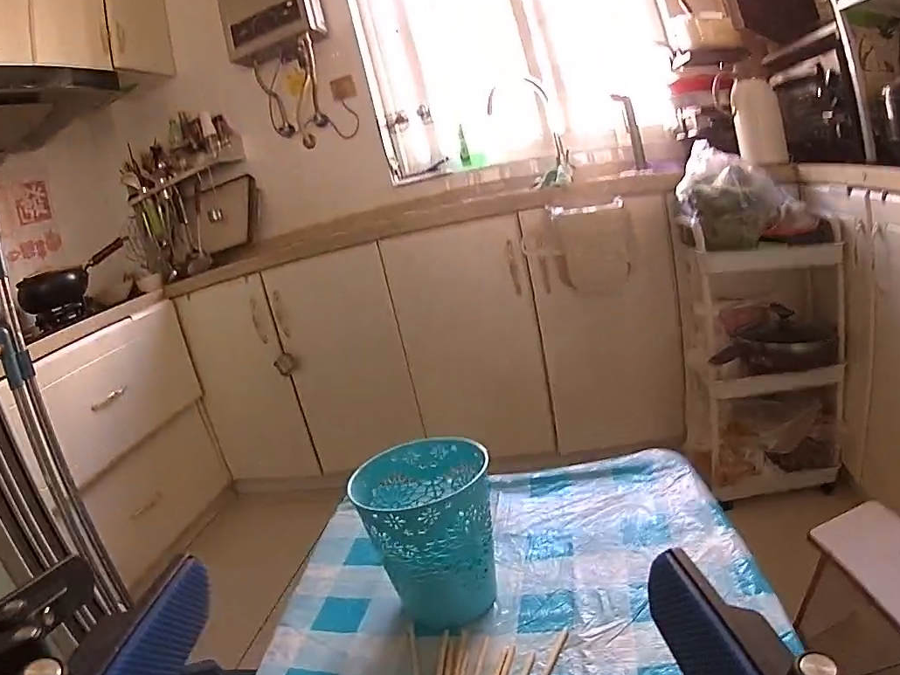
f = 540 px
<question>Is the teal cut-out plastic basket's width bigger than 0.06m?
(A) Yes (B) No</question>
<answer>A</answer>
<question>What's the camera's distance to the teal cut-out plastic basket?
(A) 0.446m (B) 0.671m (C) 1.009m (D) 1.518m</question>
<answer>A</answer>
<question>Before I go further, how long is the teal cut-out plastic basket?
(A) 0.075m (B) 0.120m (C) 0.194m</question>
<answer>C</answer>
